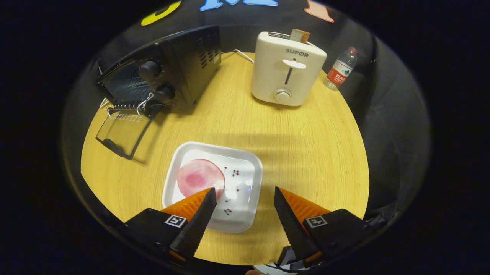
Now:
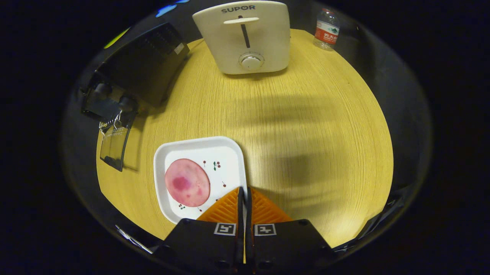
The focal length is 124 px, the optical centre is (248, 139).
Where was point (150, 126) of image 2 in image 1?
[173, 124]
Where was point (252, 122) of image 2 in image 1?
[273, 145]
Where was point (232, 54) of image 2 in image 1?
[269, 85]
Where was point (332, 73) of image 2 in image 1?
[332, 113]
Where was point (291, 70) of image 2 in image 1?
[304, 106]
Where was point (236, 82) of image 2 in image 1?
[262, 107]
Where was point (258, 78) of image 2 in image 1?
[279, 108]
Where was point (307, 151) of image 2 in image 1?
[307, 168]
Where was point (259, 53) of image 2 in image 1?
[290, 90]
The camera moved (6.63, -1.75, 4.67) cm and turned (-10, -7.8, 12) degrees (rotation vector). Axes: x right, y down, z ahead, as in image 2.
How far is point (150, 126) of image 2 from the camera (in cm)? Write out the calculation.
In image 1: (173, 124)
Lens distortion: too large to triangulate
Estimated depth ≈ 19.9 cm
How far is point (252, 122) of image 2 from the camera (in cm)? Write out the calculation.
In image 1: (273, 145)
Lens distortion: small
Corrected for the turn = (273, 145) rotated by (10, 7.8, -12) degrees = (290, 116)
Parallax in x = 290 - 252 = 38 px
Pixels from centre = 290 - 248 = 42 px
Depth = (focal length × move right - pixels from centre × move ahead) / parallax = (124 × 6.63 - 42 × 4.67) / 38 = (822.12 - 196.14) / 38 = 625.98 / 38 = 16.5 cm
